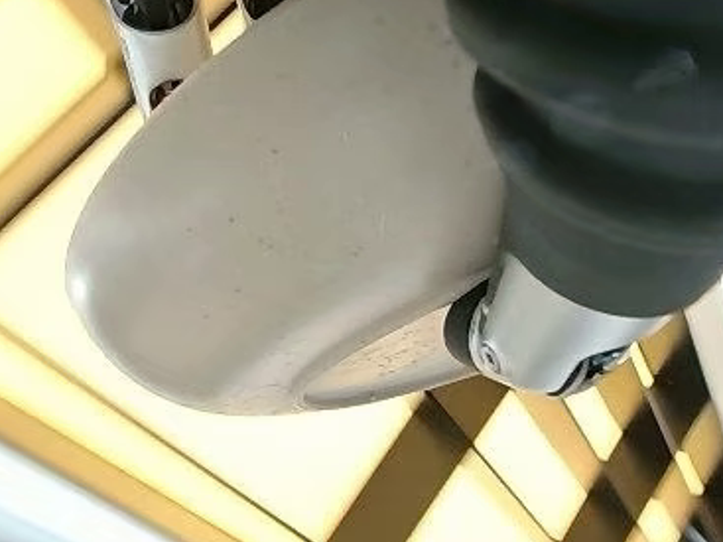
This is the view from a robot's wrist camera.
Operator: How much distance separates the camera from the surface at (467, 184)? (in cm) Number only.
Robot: 8.0
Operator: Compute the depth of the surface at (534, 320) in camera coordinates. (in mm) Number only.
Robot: 88
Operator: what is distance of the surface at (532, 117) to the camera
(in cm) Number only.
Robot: 6.5
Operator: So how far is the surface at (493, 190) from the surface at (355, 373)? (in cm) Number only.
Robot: 6.6
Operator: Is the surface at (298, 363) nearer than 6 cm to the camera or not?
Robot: no
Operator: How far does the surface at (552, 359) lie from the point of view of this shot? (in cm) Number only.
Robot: 9.3
